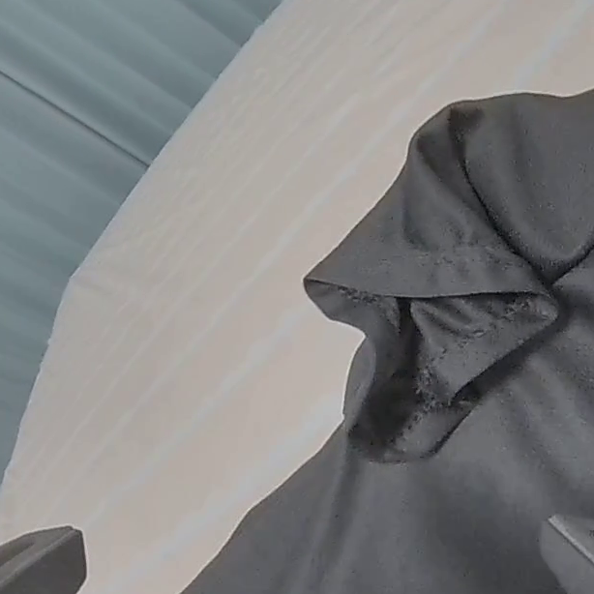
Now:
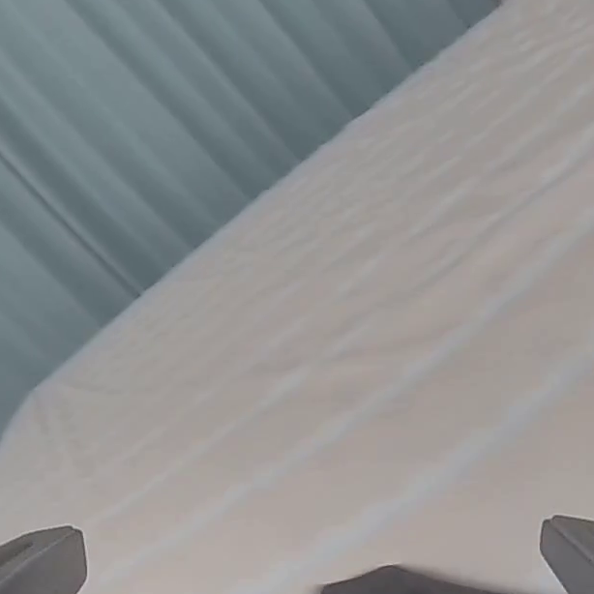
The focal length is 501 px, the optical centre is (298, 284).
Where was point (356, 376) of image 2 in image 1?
[407, 76]
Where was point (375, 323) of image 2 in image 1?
[413, 40]
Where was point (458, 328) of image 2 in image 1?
[490, 8]
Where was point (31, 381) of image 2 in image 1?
[67, 279]
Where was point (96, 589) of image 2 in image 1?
[201, 342]
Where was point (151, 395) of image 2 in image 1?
[203, 199]
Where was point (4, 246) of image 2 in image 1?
[11, 151]
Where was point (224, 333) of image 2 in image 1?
[262, 123]
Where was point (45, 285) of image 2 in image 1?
[61, 179]
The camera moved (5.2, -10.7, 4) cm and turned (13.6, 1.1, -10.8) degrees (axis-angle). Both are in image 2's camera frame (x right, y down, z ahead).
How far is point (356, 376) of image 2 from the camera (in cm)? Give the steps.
Match in image 1: (407, 76)
Lens distortion: too large to triangulate
Depth ≈ 32.1 cm
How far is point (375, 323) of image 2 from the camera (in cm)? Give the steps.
Match in image 1: (413, 40)
Lens distortion: too large to triangulate
Depth ≈ 35.4 cm
